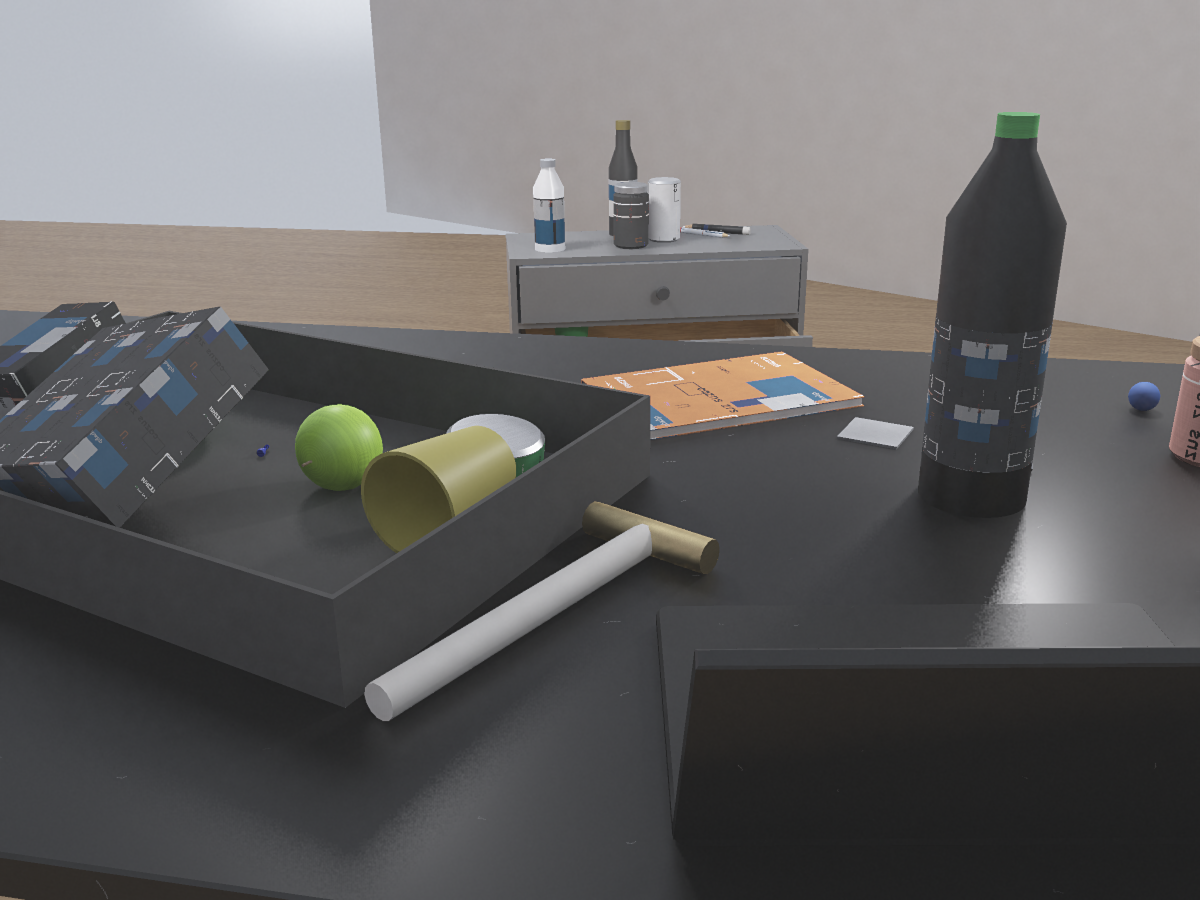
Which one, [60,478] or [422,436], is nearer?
[60,478]

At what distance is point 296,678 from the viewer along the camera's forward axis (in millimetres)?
700

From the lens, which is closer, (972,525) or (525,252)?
(972,525)

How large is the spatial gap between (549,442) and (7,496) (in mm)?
447

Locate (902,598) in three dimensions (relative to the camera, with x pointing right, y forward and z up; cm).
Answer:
(21.3, 80.0, -10.5)

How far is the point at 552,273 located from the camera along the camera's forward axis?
86.10 inches

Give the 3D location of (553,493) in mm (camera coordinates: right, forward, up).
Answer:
(-35, 861, -33)

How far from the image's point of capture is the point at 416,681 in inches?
26.59

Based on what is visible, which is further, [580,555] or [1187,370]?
[1187,370]

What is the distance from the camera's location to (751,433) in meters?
1.097

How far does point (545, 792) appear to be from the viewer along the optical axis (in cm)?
61.2

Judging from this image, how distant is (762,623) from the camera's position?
2.454 feet

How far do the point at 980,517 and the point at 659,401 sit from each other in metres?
0.357

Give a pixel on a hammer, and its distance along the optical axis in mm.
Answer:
[541, 603], 758 mm

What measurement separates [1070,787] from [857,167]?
4164 millimetres

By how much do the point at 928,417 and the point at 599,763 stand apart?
1.473 feet

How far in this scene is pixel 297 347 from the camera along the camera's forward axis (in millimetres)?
1168

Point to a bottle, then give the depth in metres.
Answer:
[993, 330], 0.862 metres

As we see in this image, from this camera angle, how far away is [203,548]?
0.877 m
